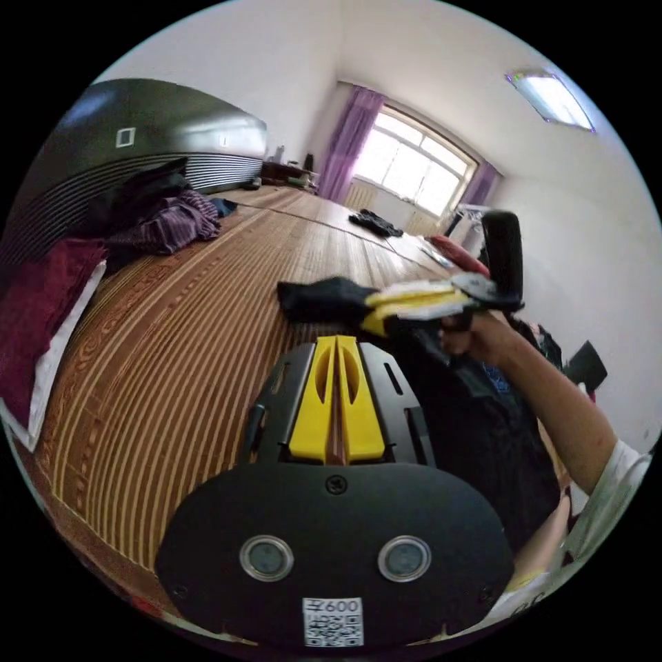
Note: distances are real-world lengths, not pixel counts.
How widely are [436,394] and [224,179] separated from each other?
1713mm

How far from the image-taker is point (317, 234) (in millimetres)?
677

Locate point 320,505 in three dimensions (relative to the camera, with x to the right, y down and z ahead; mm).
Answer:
(-4, 46, 41)

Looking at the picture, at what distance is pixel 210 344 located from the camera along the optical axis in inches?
9.37

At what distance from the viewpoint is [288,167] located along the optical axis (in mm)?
1583

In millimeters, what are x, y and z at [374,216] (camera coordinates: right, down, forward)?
(328, -979, 1391)

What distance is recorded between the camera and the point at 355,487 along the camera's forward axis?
46 mm

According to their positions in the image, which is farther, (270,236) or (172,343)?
(270,236)

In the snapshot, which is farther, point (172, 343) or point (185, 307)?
point (185, 307)

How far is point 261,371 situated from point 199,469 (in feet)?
0.47

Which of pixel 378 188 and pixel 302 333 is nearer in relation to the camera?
pixel 302 333

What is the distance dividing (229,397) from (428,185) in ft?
17.91

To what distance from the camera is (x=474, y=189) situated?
116.15 inches

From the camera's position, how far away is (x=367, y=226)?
3.594ft

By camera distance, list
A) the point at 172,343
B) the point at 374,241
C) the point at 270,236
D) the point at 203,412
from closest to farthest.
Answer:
1. the point at 203,412
2. the point at 172,343
3. the point at 270,236
4. the point at 374,241

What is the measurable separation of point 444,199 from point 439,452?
5497mm

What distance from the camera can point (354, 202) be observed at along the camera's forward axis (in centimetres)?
387.8

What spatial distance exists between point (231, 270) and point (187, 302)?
0.13 m

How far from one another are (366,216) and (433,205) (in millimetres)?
4024

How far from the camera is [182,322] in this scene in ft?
0.78

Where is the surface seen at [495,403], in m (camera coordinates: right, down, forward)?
(0.408, 0.166, 0.371)

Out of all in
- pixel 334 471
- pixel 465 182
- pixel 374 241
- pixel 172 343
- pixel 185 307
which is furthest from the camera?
pixel 465 182

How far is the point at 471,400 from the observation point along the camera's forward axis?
0.34 m
